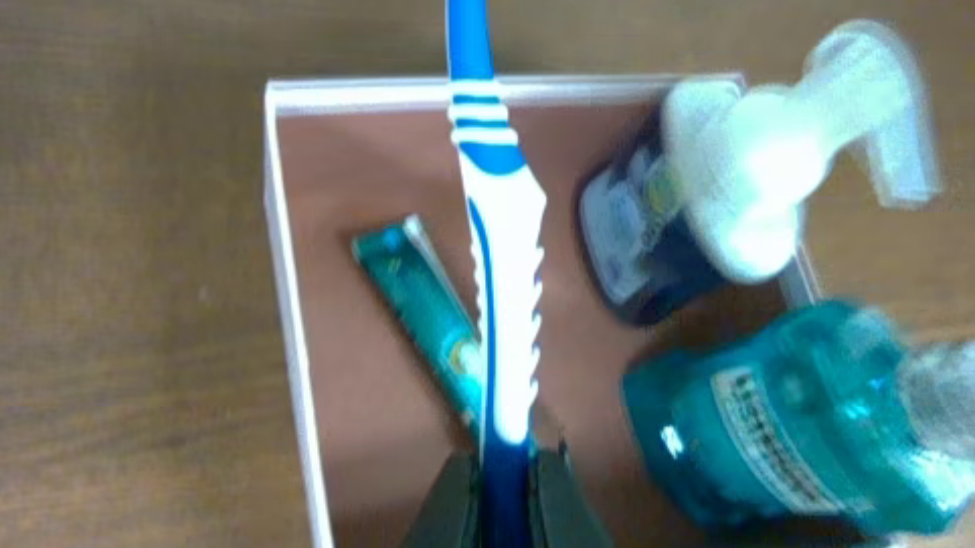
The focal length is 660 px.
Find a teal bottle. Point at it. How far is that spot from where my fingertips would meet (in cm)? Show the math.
Where the fingertips would meet: at (504, 486), depth: about 9.5 cm
Teal bottle: at (818, 421), depth: about 20.5 cm
Ahead = object depth - fingertip depth = 20.5 - 9.5 = 11.0 cm
Right of the fingertips: about 9.7 cm
Down from the fingertips: about 1.9 cm
Straight-line distance = sqrt(ahead^2 + right^2 + down^2) = sqrt(11.0^2 + 9.7^2 + 1.9^2) = 14.8 cm
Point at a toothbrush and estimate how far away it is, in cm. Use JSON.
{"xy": [502, 191], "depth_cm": 9.1}
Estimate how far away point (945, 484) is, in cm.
18.8
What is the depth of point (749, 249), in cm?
24.0
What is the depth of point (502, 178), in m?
0.091
